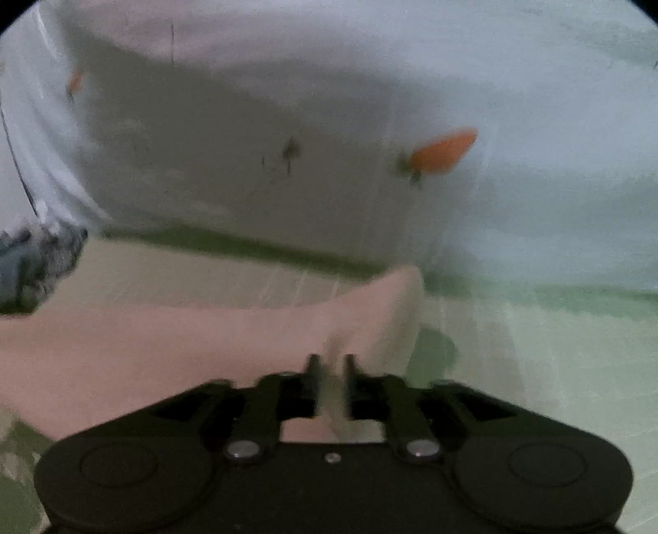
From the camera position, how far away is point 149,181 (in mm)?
329

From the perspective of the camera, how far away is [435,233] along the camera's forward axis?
267 mm

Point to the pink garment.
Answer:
(165, 349)

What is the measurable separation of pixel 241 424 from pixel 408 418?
0.039m

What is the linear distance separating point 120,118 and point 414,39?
33.6 cm

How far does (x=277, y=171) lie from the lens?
0.864 ft

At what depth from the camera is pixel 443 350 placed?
0.867ft

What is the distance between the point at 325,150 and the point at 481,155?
0.123m

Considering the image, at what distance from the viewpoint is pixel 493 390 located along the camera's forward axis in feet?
0.740

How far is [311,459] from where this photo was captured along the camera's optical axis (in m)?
0.053

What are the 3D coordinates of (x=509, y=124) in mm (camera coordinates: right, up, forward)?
(127, 116, 173)

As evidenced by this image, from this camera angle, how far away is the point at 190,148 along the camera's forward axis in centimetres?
27.1

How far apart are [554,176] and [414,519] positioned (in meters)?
0.251

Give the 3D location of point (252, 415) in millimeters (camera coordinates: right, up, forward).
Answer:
(-20, -32, 68)

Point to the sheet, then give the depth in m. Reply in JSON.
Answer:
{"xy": [555, 349], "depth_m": 0.248}

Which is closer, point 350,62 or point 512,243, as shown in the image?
point 350,62

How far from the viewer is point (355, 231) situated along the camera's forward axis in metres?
0.297

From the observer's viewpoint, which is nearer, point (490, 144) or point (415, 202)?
point (490, 144)

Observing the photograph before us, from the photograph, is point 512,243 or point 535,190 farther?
point 512,243
